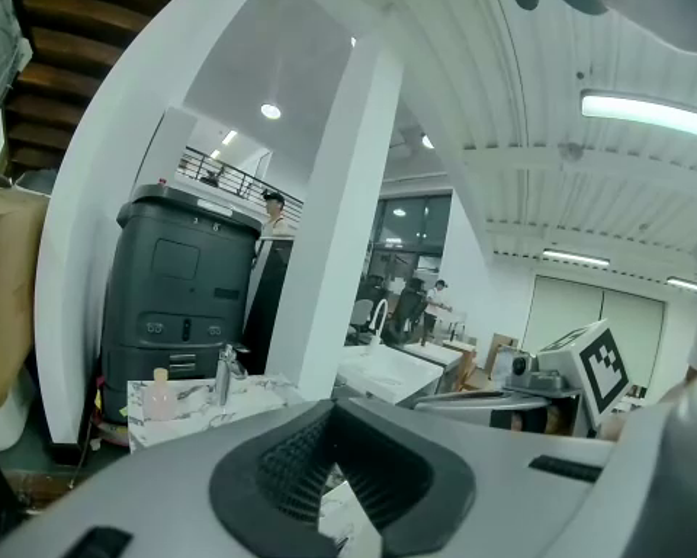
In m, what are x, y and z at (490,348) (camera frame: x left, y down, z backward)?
(-3.125, 1.460, -4.290)

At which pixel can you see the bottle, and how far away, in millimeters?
(161, 394), 346 millimeters

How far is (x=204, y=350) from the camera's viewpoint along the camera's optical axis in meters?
0.734

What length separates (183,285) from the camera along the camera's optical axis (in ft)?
2.171

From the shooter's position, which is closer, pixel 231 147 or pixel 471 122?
pixel 471 122

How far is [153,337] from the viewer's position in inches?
22.94

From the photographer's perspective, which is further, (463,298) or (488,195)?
(463,298)

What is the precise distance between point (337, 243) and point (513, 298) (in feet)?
16.314

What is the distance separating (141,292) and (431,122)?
2.204 meters

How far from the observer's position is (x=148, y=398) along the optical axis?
0.334 m

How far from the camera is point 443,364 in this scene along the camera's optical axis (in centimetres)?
155.4

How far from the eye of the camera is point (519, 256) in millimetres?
4226

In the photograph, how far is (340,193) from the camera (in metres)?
0.794

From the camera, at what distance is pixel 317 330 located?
774 mm

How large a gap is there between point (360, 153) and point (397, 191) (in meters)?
6.219

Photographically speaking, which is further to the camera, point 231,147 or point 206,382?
point 231,147

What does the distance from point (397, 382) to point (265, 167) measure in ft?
21.822

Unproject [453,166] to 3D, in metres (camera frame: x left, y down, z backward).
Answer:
(-1.107, -1.177, -2.090)
